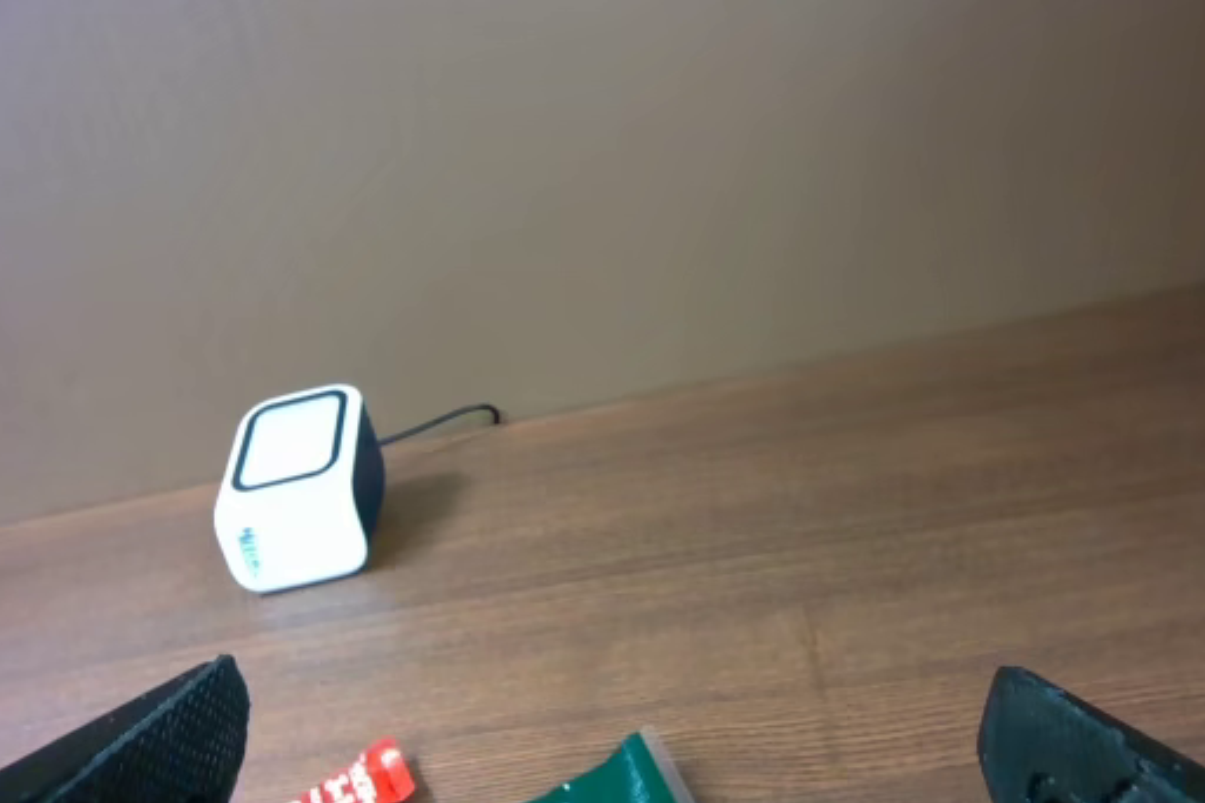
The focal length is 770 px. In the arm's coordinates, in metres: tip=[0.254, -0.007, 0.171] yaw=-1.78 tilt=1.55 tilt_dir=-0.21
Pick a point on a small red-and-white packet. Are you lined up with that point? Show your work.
Small red-and-white packet: at (368, 790)
Spot straight below the gripper: below the image
Offset right in the image ≈ -0.140 m
Offset up in the image ≈ 0.143 m
Image right, in the arm's axes = (cos(yaw), sin(yaw)) = (cos(-1.78), sin(-1.78)) = (-0.208, -0.978)
Image up, in the arm's axes = (-sin(yaw), cos(yaw)) = (0.978, -0.208)
Move = offset right × image right + offset up × image up = -0.140 × (-0.208, -0.978) + 0.143 × (0.978, -0.208) = (0.169, 0.107) m
Goal = tip + move = (0.254, -0.007) + (0.169, 0.107) = (0.423, 0.100) m
Length of the move = √(0.169² + 0.107²) = 0.200 m
Lined up (within 0.02 m)? 0.200 ≥ 0.02, so no
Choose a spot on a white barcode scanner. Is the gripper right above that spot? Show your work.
White barcode scanner: at (304, 474)
Spot straight below the gripper: below the image
Offset right in the image ≈ -0.223 m
Offset up in the image ≈ 0.339 m
Image right, in the arm's axes = (cos(yaw), sin(yaw)) = (cos(-1.78), sin(-1.78)) = (-0.208, -0.978)
Image up, in the arm's axes = (-sin(yaw), cos(yaw)) = (0.978, -0.208)
Move = offset right × image right + offset up × image up = -0.223 × (-0.208, -0.978) + 0.339 × (0.978, -0.208) = (0.378, 0.148) m
Goal = tip + move = (0.254, -0.007) + (0.378, 0.148) = (0.632, 0.141) m
Length of the move = √(0.378² + 0.148²) = 0.406 m
Lined up (within 0.02 m)? 0.406 ≥ 0.02, so no
